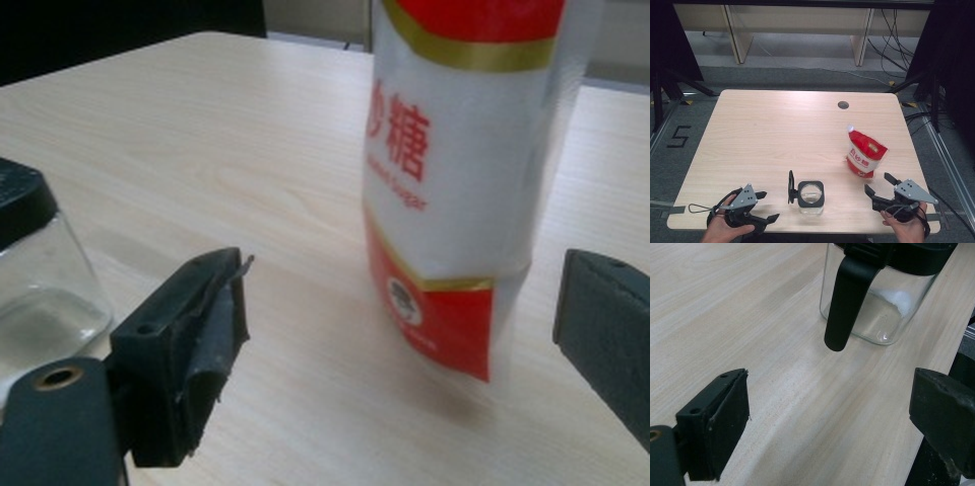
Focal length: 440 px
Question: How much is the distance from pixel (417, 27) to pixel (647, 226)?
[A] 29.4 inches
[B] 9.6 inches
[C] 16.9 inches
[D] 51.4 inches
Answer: B

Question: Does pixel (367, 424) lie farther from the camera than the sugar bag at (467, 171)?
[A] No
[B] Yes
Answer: B

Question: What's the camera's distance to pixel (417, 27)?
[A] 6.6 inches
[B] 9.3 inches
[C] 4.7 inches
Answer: C

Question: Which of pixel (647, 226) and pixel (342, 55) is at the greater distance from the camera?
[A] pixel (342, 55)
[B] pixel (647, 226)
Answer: A

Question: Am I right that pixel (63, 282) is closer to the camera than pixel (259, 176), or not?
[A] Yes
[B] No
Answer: A

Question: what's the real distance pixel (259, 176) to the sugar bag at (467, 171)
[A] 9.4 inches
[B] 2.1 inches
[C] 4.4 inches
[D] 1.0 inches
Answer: A

